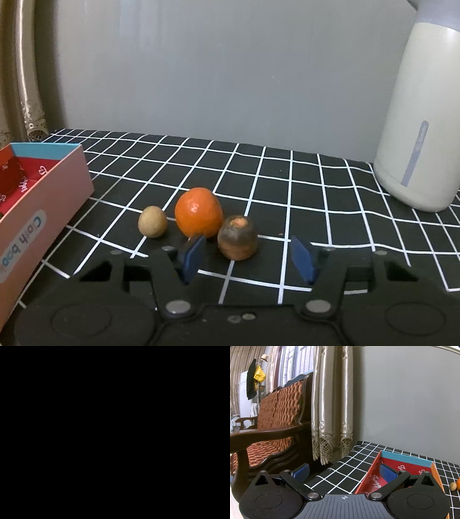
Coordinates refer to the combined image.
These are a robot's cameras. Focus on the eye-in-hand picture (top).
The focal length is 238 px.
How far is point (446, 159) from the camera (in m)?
0.19
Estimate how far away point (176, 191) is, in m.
0.24
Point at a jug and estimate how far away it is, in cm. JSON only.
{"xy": [436, 119], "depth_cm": 17.6}
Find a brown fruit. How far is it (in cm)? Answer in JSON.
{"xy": [238, 237], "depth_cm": 16.0}
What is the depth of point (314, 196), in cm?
24.4
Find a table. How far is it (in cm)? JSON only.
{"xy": [318, 195], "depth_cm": 24.6}
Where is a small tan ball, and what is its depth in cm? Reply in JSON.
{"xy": [152, 221], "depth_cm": 17.1}
